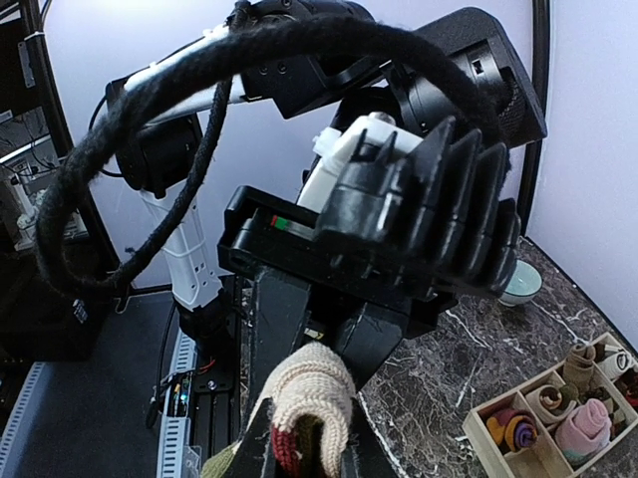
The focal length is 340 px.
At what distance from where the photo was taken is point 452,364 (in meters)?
0.498

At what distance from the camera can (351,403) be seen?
0.260ft

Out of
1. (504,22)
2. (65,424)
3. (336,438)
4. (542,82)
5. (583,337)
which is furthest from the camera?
(542,82)

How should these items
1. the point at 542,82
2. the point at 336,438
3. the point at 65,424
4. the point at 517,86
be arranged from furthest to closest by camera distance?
1. the point at 542,82
2. the point at 65,424
3. the point at 517,86
4. the point at 336,438

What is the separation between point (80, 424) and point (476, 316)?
0.743 m

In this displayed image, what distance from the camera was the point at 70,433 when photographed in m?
0.423

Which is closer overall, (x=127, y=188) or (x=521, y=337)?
(x=521, y=337)

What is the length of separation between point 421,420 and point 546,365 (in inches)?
9.60

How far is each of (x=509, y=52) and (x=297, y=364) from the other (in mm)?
142

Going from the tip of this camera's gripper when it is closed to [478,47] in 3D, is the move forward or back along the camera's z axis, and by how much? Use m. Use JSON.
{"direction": "forward", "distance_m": 0.023}

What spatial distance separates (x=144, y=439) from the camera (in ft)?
1.398

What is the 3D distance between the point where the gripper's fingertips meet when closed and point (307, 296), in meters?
0.040

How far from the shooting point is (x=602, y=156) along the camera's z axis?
48.6cm

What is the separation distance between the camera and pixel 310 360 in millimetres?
93

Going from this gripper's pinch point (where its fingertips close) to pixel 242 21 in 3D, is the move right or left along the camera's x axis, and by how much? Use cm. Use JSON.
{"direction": "left", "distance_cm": 3.8}

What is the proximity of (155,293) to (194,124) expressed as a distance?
507mm

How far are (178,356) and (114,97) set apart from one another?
462mm

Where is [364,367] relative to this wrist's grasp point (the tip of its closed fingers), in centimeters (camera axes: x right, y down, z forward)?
(1.9, -0.6, 2.2)

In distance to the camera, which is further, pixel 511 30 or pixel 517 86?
pixel 511 30

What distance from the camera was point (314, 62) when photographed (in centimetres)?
14.9

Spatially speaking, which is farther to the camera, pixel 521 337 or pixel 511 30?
pixel 511 30

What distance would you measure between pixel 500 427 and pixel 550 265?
476 mm

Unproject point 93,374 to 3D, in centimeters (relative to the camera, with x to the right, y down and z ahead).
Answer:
(-41.9, 26.2, 53.5)

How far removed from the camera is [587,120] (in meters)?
0.504

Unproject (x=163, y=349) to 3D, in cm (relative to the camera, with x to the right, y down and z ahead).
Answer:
(-27.5, 20.6, 58.4)

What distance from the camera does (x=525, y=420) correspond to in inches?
12.26

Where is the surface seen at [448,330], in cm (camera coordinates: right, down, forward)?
(24.7, 16.1, 56.2)
